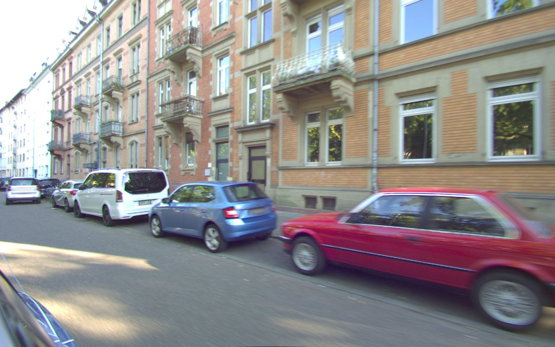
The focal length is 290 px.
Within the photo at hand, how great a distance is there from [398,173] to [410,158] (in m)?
0.60

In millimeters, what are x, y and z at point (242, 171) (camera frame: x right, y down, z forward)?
(-1453, -51, 13551)

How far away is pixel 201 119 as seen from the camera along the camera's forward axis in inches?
628

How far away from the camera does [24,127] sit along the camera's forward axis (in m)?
53.1

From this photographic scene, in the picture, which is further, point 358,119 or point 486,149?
point 358,119

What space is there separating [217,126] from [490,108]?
11423 mm

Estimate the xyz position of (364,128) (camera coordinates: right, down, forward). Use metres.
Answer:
(3.02, -1.42, 9.48)

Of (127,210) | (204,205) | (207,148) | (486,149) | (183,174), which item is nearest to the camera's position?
(204,205)

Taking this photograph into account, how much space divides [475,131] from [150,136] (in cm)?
1857

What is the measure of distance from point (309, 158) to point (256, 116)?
4663mm

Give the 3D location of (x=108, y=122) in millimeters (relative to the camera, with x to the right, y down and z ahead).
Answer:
(-13062, -3841, 22930)

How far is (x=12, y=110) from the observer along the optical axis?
63827 mm

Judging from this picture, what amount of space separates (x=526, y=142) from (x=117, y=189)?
1549 centimetres

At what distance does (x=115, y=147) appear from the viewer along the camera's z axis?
2446 cm

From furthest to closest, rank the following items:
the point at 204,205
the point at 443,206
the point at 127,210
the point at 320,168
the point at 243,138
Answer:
the point at 243,138 > the point at 320,168 > the point at 127,210 > the point at 204,205 > the point at 443,206

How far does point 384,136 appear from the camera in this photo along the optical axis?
30.0 feet

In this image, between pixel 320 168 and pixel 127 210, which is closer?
pixel 127 210

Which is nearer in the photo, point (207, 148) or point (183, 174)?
point (207, 148)

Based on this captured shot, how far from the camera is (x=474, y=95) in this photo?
300 inches

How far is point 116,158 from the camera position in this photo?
80.6 ft

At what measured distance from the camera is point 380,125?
364 inches

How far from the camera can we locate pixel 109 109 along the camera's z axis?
1004 inches

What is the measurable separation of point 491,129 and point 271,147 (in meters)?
7.51
